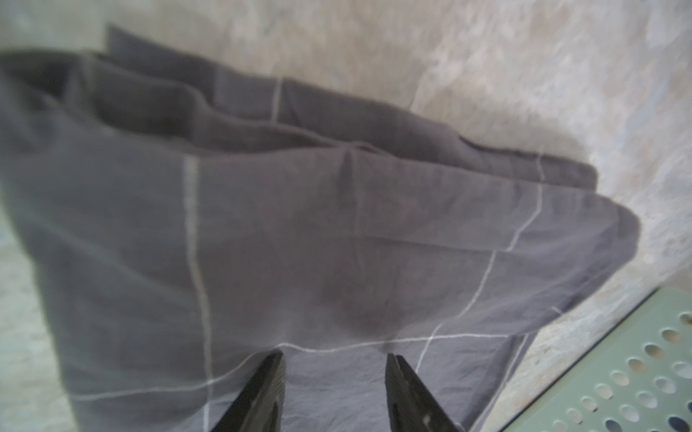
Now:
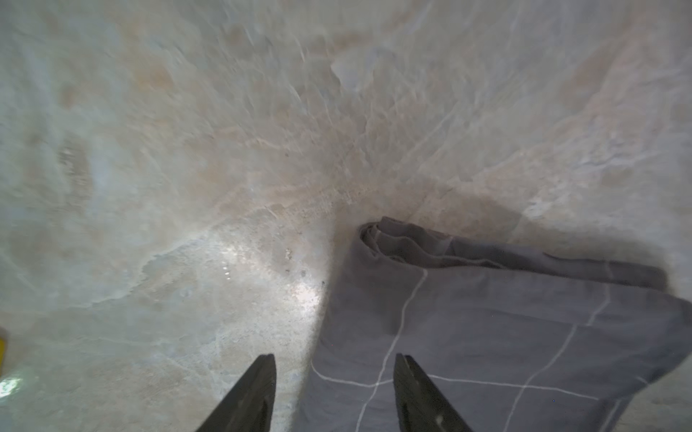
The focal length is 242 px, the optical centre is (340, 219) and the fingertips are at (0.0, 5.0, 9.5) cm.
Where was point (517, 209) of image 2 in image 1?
[411, 73]
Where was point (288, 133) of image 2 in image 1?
out of view
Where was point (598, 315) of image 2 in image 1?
[523, 234]
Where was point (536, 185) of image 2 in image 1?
[440, 23]
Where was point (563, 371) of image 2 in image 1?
[477, 315]
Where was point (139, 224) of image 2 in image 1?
out of view
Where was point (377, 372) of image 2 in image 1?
[200, 366]
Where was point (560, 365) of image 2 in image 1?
[475, 310]
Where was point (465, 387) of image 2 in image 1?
[354, 354]
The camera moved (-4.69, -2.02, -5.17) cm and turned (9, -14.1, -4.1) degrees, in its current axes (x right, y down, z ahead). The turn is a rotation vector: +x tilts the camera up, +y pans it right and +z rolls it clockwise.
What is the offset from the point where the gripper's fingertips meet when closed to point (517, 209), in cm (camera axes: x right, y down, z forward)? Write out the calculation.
In image 1: (411, 73)
Lens distortion: small
Without the rotation = (411, 73) rotated by (-9, 14.1, 4.1) degrees = (483, 116)
Shift in y = 116 - 209 = -93 px
Pixels from centre = 116 - 219 = -103 px
Depth = (focal length * move down - pixels from centre * move ahead) / shift = (242 * (-2.02) - (-103) * (-5.17)) / (-93) = (-488.84 - 532.51) / (-93) = -1021.35 / (-93) = 11.0 cm
Right of the camera = (x - centre x) * depth / focal length = (517 - 340) * 11.0 / 242 = 8.0 cm
Down from the camera = (y - centre y) * depth / focal length = (209 - 219) * 11.0 / 242 = -0.5 cm
Offset = (right, down, depth) - fingertips = (8.0, -0.5, 11.0) - (0.0, 5.0, 9.5) = (8.0, -5.5, 1.5) cm
If I closed now, would that point be between the fingertips? no
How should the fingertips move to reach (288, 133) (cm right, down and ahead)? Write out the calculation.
In image 1: out of view, so can't triangulate
Estimated depth ~ 10.1 cm
Right of the camera ~ -2.2 cm
Down from the camera ~ -3.4 cm
Offset = (right, down, depth) - fingertips = (-2.2, -3.4, 10.1) - (0.0, 5.0, 9.5) = (-2.2, -8.4, 0.6) cm
If I closed now, would that point be between the fingertips? no
